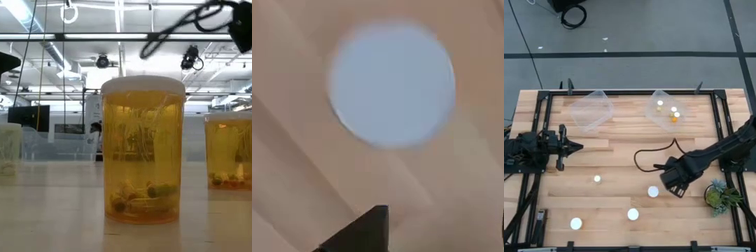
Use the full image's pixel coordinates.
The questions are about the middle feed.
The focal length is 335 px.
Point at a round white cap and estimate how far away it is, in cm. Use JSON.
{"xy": [391, 83], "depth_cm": 11.8}
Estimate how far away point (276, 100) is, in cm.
17.8
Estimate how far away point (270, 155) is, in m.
0.188
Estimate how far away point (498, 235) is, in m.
0.228
